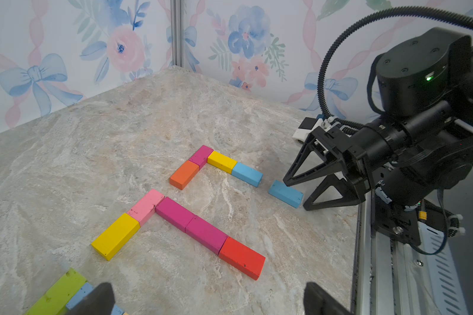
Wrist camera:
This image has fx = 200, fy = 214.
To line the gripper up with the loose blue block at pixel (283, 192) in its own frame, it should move 138 millimetres right and 104 millimetres down.
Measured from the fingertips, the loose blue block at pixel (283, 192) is 309 millimetres away.
